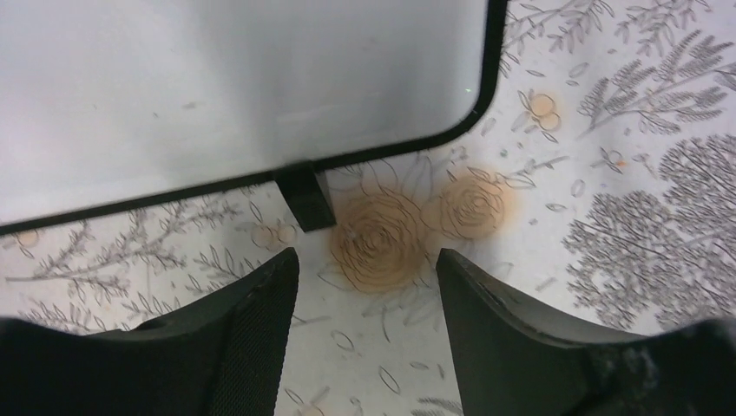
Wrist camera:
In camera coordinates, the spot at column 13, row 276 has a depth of 159 millimetres.
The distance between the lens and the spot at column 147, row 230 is 158 millimetres.
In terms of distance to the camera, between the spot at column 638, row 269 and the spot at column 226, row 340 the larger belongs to the spot at column 638, row 269.
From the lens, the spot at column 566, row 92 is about 156 millimetres away.
